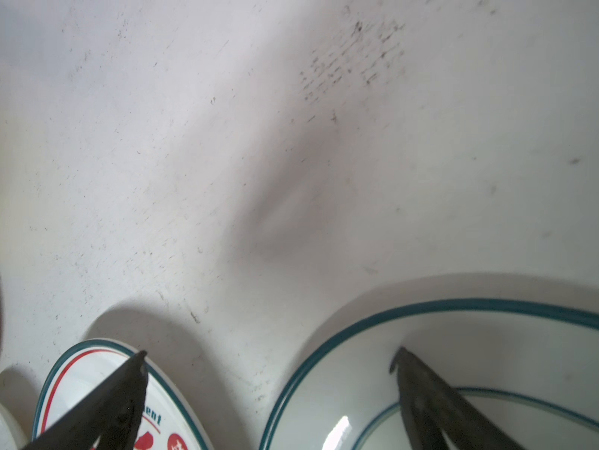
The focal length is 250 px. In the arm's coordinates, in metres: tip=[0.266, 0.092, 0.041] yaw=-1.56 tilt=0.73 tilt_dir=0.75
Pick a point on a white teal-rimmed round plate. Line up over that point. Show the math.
White teal-rimmed round plate: pixel (540, 363)
Spot straight below the gripper: (302, 337)
Error right in the image ≈ 0.082 m
Error up in the image ≈ 0.006 m (measured parallel to the ground, though from here the point appears below the landing spot)
Image right, in the arm's axes = (cos(yaw), sin(yaw)) = (cos(-1.56), sin(-1.56)) = (0.011, -1.000)
Image up, in the arm's axes = (-sin(yaw), cos(yaw)) = (1.000, 0.011)
Move = error right × image right + error up × image up = 0.082 × (0.011, -1.000) + 0.006 × (1.000, 0.011) = (0.007, -0.082) m
Target = tip + move = (0.266, 0.092) + (0.007, -0.082) = (0.273, 0.010) m
Distance to move = √(0.007² + (-0.082)²) = 0.082 m
Already lined up (within 0.02 m)? 0.082 ≥ 0.02, so no
